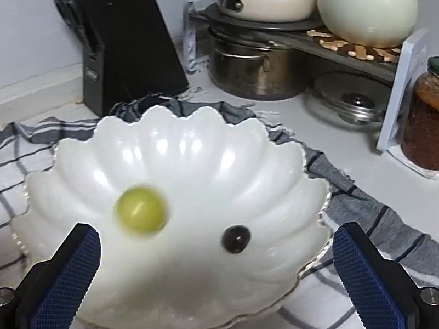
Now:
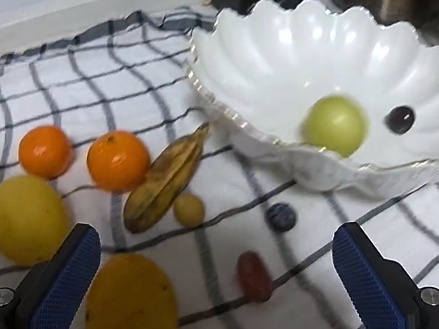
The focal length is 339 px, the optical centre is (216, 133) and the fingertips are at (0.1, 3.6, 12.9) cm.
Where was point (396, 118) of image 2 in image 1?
[230, 238]
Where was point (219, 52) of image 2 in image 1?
[58, 185]
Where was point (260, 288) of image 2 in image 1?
out of view
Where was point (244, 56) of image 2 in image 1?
[85, 183]
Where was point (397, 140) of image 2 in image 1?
[232, 260]
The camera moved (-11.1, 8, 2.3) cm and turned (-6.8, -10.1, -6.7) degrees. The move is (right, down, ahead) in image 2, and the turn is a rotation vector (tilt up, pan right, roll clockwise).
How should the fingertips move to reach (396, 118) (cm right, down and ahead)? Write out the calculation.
Match in image 1: (230, 238)
Lens distortion: too large to triangulate
Depth ≈ 28.0 cm
Right of the camera ≈ 16.6 cm
Down from the camera ≈ -1.4 cm
Offset = (right, down, depth) − fingertips = (16.6, -1.4, 28.0) − (0.1, 3.6, 12.9) = (16.5, -5.0, 15.1) cm
Is that point where the fingertips would close? no
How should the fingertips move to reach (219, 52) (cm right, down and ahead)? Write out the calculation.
Match in image 1: (58, 185)
Lens distortion: too large to triangulate
Depth ≈ 32.6 cm
Right of the camera = (x − centre x) × depth ÷ focal length = (219 − 216) × 32.6 ÷ 339 = 0.3 cm
Down from the camera = (y − centre y) × depth ÷ focal length = (52 − 133) × 32.6 ÷ 339 = -7.8 cm
Offset = (right, down, depth) − fingertips = (0.3, -7.8, 32.6) − (0.1, 3.6, 12.9) = (0.2, -11.4, 19.7) cm
Is that point where the fingertips would close? no
